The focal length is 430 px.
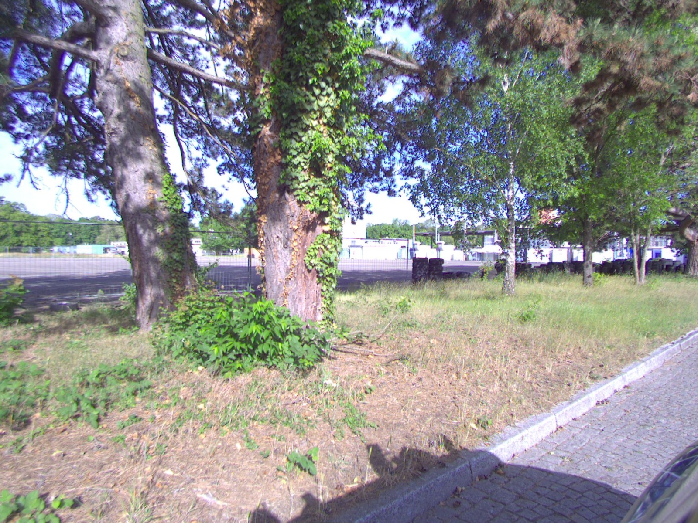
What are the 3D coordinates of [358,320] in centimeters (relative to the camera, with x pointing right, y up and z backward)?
(14, -90, -683)

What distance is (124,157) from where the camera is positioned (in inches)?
221

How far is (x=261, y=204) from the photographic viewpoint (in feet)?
16.0

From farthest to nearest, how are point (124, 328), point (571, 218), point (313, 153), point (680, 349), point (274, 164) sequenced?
point (571, 218) > point (680, 349) > point (124, 328) > point (274, 164) > point (313, 153)

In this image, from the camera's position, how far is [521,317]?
296 inches

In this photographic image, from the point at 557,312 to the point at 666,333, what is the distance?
229 cm

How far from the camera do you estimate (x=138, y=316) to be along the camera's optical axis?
5.77 m

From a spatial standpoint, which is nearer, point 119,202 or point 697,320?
point 119,202

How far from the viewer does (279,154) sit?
4.77 m

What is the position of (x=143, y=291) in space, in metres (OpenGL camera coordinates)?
(-2.73, -0.39, -5.63)

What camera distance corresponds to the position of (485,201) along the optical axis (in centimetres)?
1233

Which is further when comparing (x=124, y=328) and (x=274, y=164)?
(x=124, y=328)

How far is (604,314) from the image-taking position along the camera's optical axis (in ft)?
27.1

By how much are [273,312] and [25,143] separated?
10323 mm

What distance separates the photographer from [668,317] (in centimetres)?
930

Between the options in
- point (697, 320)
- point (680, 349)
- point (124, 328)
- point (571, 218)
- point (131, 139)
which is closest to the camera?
point (131, 139)

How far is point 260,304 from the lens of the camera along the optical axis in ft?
12.9

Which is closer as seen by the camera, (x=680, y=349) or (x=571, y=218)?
(x=680, y=349)

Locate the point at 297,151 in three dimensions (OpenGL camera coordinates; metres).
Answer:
(-0.55, 1.12, -4.54)

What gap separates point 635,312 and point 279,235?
7415 mm

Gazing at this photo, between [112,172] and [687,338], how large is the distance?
9.72 m

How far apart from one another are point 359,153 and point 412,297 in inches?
251

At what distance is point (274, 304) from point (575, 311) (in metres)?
5.86
